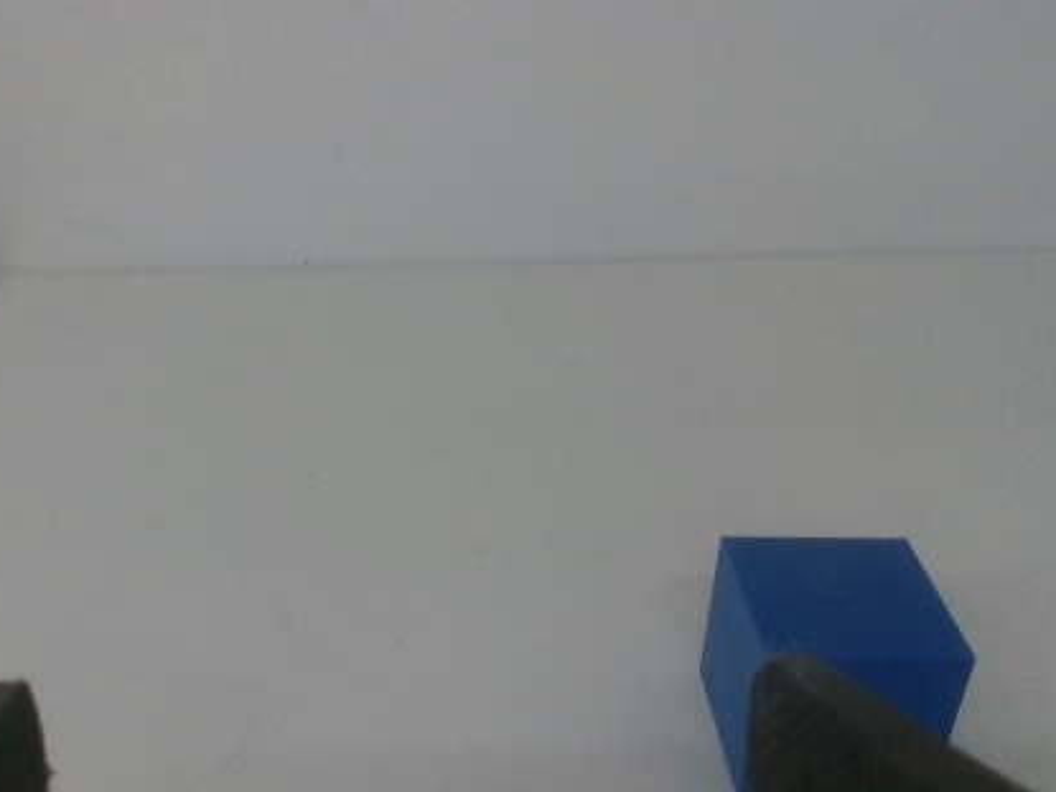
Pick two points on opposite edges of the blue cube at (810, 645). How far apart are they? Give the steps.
Real size ≈ 7.0 cm
Edge pixels: (704, 675), (944, 608)
Size in the image = sqrt((944 - 704)^2 + (675 - 608)^2) = 249 px
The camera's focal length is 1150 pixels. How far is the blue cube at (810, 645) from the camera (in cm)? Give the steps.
Distance from the camera = focal length * real size / size in the image = 1150 * 7.0 / 249 = 32.3 cm
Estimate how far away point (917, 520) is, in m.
0.418
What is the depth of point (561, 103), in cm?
58.0
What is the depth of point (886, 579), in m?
0.305
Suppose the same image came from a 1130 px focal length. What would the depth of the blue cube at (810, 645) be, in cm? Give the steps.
Distance from the camera = focal length * real size / size in the image = 1130 * 7.0 / 249 = 31.8 cm
